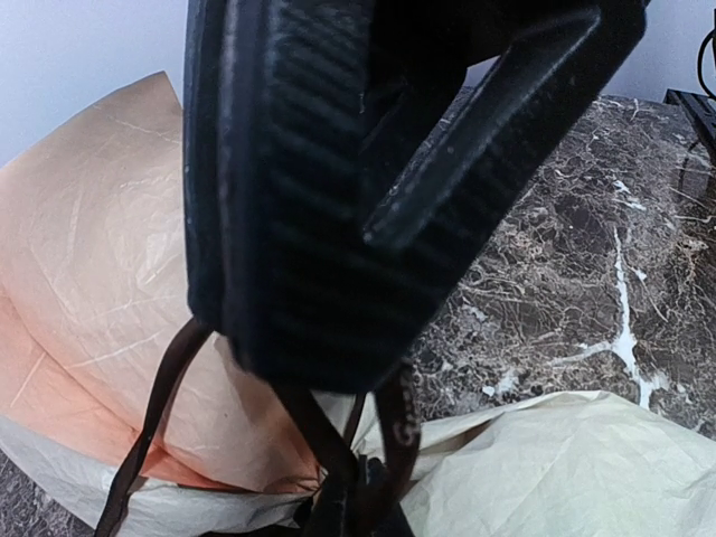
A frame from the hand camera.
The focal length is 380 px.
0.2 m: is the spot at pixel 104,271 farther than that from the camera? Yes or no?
No

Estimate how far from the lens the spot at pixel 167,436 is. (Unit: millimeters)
Depth: 99 mm.

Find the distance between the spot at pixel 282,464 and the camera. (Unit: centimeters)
10.3 cm from the camera.

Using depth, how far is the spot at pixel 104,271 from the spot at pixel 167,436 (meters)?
That's roughly 0.053 m.

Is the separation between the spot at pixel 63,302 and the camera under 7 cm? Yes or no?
No

